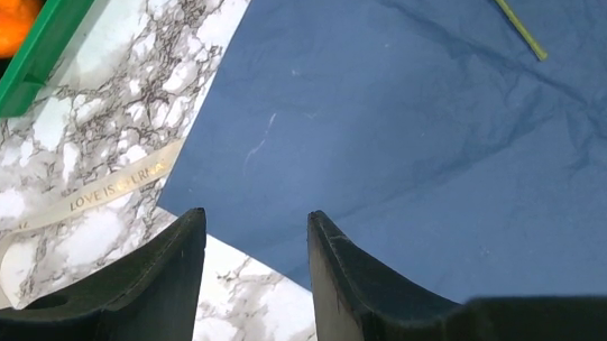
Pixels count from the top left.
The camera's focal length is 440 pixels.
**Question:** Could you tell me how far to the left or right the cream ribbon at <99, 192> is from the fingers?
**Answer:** Left by 17.1 cm.

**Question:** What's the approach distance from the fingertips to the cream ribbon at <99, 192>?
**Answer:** 18.3 cm.

